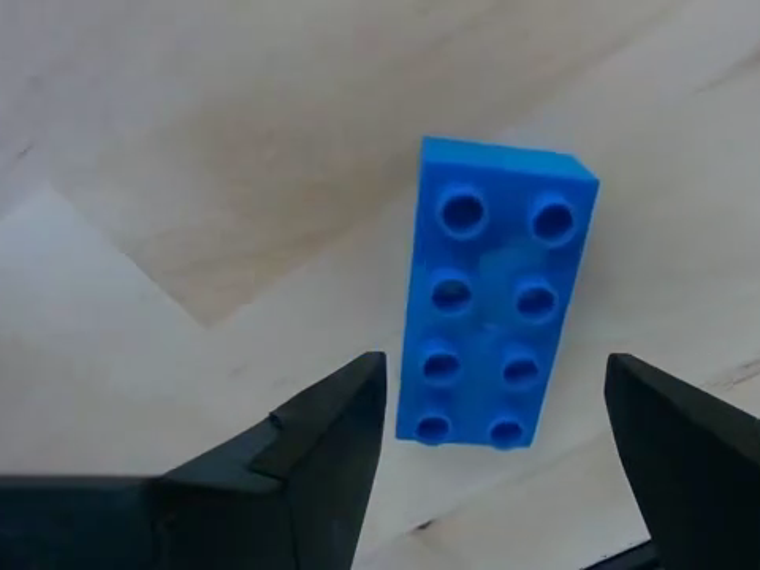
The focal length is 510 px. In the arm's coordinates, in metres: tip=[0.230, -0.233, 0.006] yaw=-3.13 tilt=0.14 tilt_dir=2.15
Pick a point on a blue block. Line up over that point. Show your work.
Blue block: pixel (494, 293)
Spot straight below the gripper: (505, 379)
Error right in the image ≈ -0.003 m
Error up in the image ≈ 0.021 m
Image right, in the arm's axes = (cos(yaw), sin(yaw)) = (cos(-3.13), sin(-3.13)) = (-1.000, -0.012)
Image up, in the arm's axes = (-sin(yaw), cos(yaw)) = (0.012, -1.000)
Move = error right × image right + error up × image up = -0.003 × (-1.000, -0.012) + 0.021 × (0.012, -1.000) = (0.003, -0.021) m
Goal = tip + move = (0.230, -0.233) + (0.003, -0.021) = (0.233, -0.254) m
Distance to move = √(0.003² + (-0.021)²) = 0.021 m
Lined up already (within 0.02 m)? 0.021 ≥ 0.02, so no
